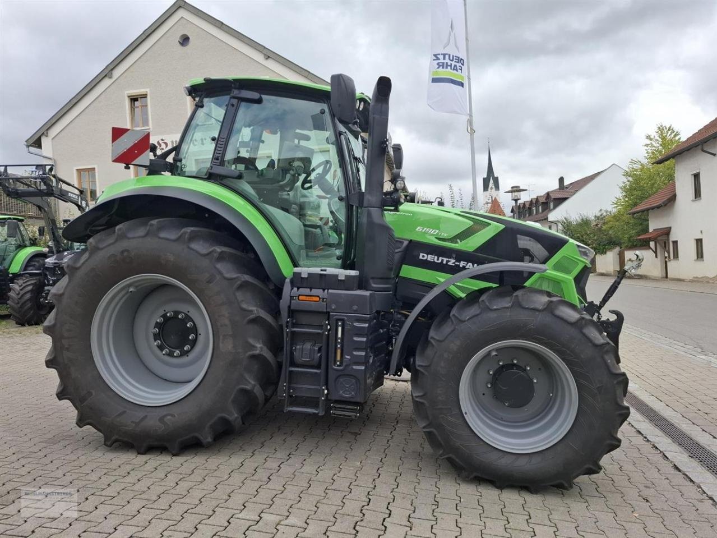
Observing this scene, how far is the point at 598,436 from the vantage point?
3120 mm

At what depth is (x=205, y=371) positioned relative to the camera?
140 inches

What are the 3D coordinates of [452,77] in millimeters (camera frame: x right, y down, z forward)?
(1936, -3941, 11218)

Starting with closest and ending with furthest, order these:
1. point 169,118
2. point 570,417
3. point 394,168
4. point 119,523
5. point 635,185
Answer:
point 119,523, point 570,417, point 394,168, point 169,118, point 635,185

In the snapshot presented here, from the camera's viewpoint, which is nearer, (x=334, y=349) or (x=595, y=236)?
(x=334, y=349)

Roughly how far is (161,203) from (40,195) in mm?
9192

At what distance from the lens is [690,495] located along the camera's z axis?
10.8ft

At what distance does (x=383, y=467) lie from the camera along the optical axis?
11.6 ft

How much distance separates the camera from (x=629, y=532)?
278 cm

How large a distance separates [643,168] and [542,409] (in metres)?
38.7

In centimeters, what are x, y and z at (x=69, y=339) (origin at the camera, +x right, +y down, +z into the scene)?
(-197, 48, 371)

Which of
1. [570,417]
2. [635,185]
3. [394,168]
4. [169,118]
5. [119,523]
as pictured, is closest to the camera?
[119,523]

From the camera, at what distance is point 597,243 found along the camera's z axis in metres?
39.5

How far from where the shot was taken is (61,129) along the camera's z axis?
22.7m

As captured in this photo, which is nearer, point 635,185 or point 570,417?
point 570,417

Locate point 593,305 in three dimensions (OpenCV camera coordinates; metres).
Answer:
(1.76, 0.27, 4.09)

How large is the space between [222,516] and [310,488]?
0.56 m

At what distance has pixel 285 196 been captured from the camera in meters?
3.94

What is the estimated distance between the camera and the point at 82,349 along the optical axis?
372 centimetres

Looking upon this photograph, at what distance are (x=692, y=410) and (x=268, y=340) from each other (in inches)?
164

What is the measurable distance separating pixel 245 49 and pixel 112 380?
19904 millimetres

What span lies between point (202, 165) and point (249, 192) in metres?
0.47

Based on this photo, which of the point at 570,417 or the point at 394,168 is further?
the point at 394,168
